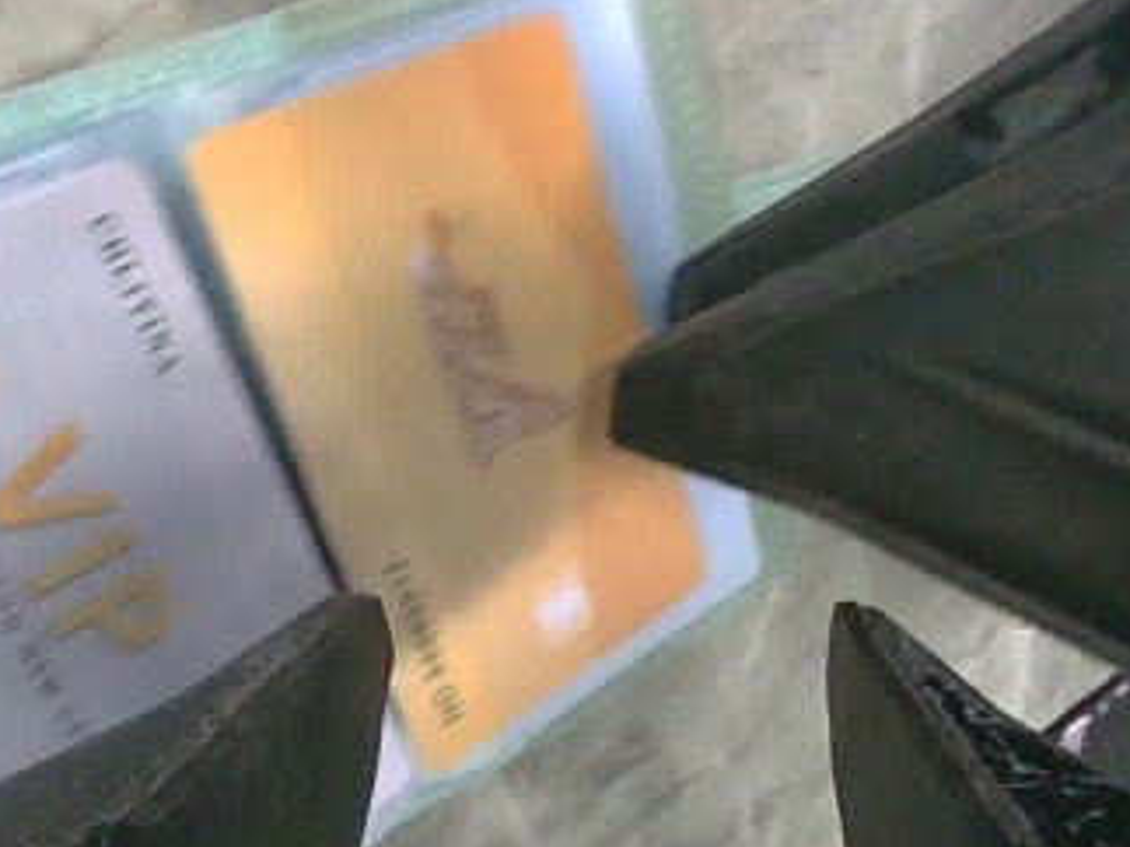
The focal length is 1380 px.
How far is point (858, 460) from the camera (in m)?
0.161
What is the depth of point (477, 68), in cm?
17.2
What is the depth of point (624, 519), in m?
0.196
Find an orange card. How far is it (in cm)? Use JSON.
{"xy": [407, 218], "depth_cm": 16.5}
